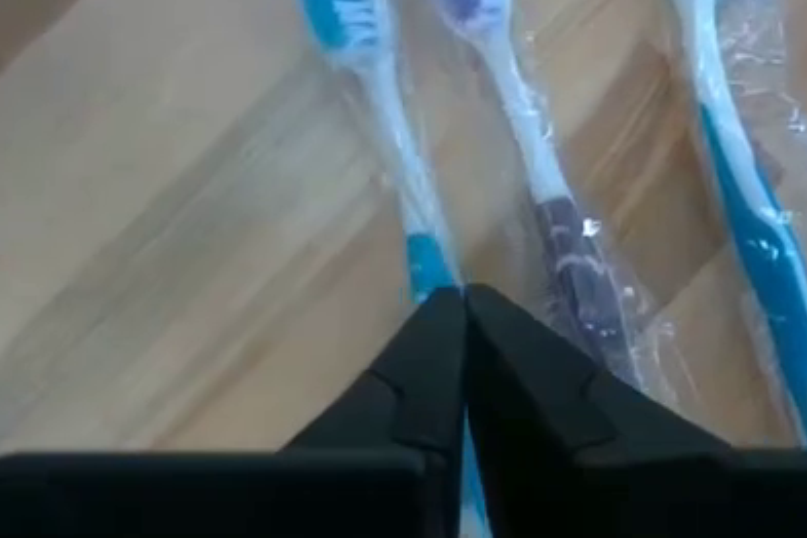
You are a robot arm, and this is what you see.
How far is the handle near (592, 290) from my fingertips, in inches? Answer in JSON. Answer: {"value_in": 1.3}
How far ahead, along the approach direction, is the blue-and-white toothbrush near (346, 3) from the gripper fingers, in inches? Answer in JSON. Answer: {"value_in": 1.2}
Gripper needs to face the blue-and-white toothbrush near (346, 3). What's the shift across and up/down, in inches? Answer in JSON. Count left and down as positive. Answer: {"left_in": 0.8, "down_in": -1.8}
